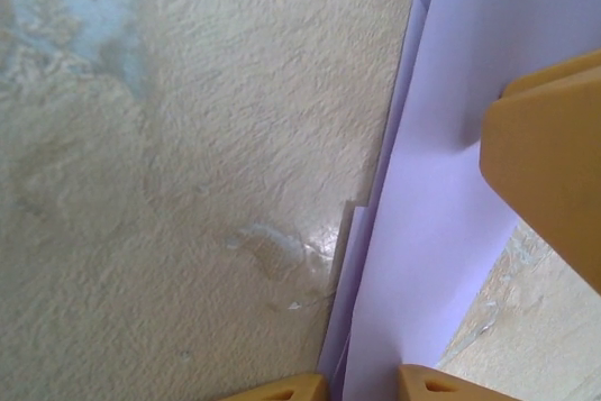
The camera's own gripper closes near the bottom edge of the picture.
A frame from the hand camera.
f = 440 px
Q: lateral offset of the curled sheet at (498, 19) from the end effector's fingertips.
0.029 m right.
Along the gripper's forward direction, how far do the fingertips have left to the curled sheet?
0.030 m.
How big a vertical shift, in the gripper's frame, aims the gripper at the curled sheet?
0.071 m up.
